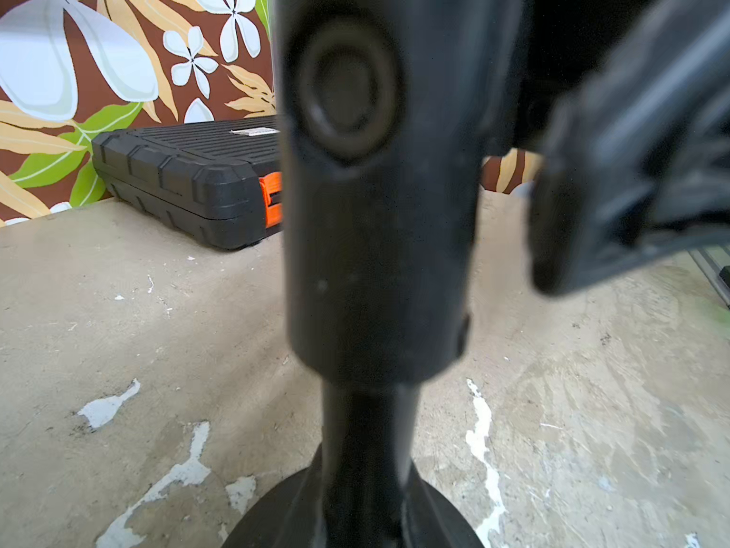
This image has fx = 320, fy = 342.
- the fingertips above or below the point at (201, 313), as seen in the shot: below
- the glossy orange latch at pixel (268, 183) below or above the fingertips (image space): above
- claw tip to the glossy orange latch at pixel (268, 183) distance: 11 in
